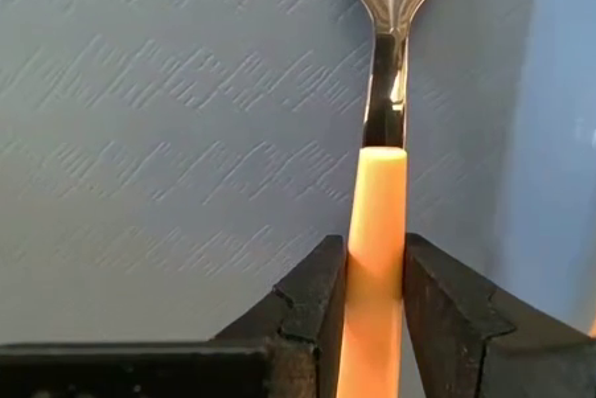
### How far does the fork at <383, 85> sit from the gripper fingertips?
About 41 mm.

